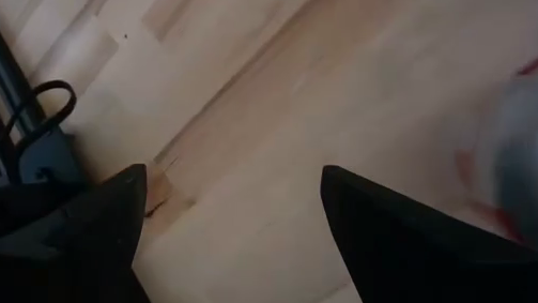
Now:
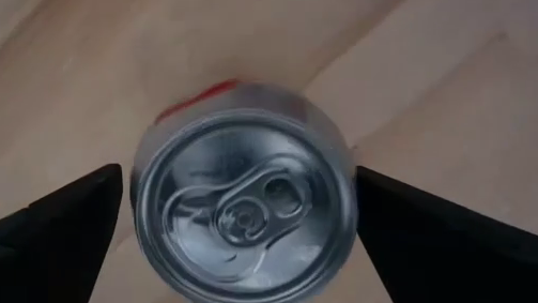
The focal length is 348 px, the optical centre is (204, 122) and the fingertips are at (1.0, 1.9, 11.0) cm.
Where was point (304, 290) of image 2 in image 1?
out of view
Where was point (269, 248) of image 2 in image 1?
out of view
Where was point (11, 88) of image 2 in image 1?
[244, 108]
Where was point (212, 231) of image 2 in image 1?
out of view
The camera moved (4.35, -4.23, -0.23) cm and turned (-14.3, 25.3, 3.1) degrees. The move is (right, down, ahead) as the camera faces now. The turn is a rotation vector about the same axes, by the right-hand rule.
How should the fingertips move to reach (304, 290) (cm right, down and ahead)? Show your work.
Match in image 1: out of view, so can't triangulate
Depth by eye: about 9.3 cm
Right of the camera = (x - centre x) * depth / focal length = (304 - 204) * 9.3 / 348 = 2.7 cm
Down from the camera = (y - centre y) * depth / focal length = (290 - 122) * 9.3 / 348 = 4.5 cm
Offset = (right, down, depth) - fingertips = (2.7, 4.5, 9.3) - (1.0, 1.9, 11.0) = (1.7, 2.6, -1.7) cm
Would the fingertips close on that exact spot? no
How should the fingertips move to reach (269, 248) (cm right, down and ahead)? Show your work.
Match in image 1: out of view, so can't triangulate
Depth by eye: about 9.2 cm
Right of the camera = (x - centre x) * depth / focal length = (269 - 204) * 9.2 / 348 = 1.7 cm
Down from the camera = (y - centre y) * depth / focal length = (248 - 122) * 9.2 / 348 = 3.3 cm
Offset = (right, down, depth) - fingertips = (1.7, 3.3, 9.2) - (1.0, 1.9, 11.0) = (0.7, 1.4, -1.8) cm
Would the fingertips close on that exact spot? yes
